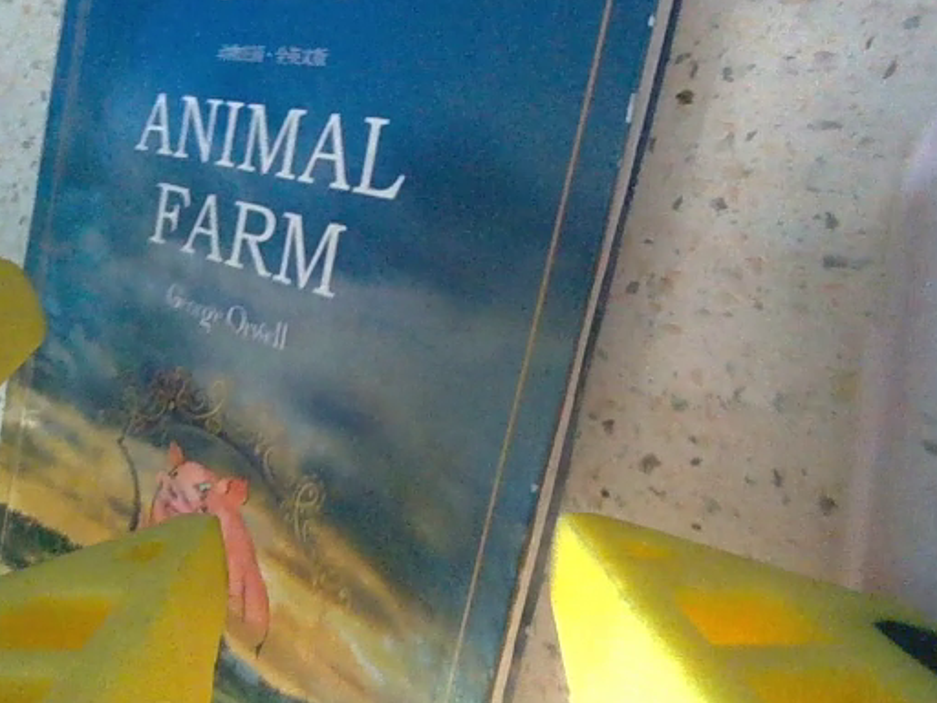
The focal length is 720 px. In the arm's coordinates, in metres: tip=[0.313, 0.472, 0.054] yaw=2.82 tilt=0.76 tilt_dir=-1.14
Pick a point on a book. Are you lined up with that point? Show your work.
Book: at (357, 81)
Spot straight below the gripper: (461, 517)
Gap right in the picture ≈ -0.019 m
Gap up in the picture ≈ 0.072 m
Picture right, in the arm's axes = (cos(yaw), sin(yaw)) = (cos(2.82), sin(2.82)) = (-0.949, 0.316)
Picture up, in the arm's axes = (-sin(yaw), cos(yaw)) = (-0.316, -0.949)
Move = gap right · picture right + gap up · picture up = -0.019 · (-0.949, 0.316) + 0.072 · (-0.316, -0.949) = (-0.005, -0.074) m
New position = tip + move = (0.313, 0.472) + (-0.005, -0.074) = (0.308, 0.398) m
Length of the move = √((-0.005)² + (-0.074)²) = 0.074 m
Lined up (within 0.02 m)? 0.074 ≥ 0.02, so no
